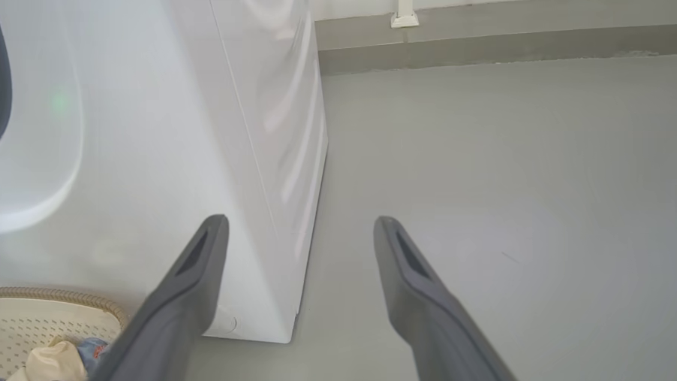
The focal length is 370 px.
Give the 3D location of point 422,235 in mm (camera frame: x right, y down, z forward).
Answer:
(124, 68, 581)

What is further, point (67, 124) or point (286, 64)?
point (286, 64)

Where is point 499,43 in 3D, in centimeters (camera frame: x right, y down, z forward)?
(38.4, -35.4, 95.0)

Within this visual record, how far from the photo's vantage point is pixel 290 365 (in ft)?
1.447

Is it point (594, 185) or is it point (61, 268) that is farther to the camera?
point (594, 185)

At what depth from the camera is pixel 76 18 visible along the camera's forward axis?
189 mm

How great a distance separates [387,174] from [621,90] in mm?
539

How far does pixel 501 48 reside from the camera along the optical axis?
954 millimetres

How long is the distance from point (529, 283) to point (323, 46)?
768mm

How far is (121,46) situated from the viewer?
198 millimetres

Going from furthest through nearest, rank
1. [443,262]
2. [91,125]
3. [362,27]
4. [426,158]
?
[362,27], [426,158], [443,262], [91,125]

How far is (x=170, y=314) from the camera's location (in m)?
0.069

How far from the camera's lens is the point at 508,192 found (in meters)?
0.634

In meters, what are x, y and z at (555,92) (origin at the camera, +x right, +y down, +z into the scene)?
(0.456, -0.209, 0.847)

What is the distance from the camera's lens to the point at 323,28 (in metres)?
1.098

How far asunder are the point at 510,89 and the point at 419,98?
0.641 ft

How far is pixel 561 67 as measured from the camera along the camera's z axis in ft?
3.024

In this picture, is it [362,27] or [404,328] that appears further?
[362,27]

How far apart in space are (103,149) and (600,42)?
107.4 centimetres

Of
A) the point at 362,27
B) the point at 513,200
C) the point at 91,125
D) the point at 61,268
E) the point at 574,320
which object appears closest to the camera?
the point at 91,125

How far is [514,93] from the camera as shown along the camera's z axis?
33.86 inches

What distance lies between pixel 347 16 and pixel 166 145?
102.4 centimetres

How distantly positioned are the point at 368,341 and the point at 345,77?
0.728 m
